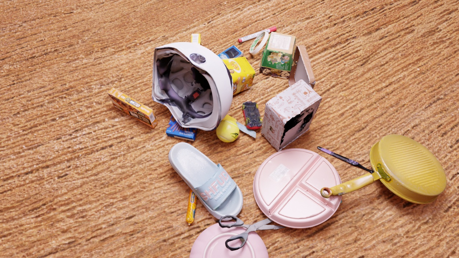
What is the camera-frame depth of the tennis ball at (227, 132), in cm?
93.4
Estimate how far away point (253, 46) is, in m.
1.082
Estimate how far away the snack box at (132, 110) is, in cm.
96.8
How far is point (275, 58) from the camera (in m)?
0.996
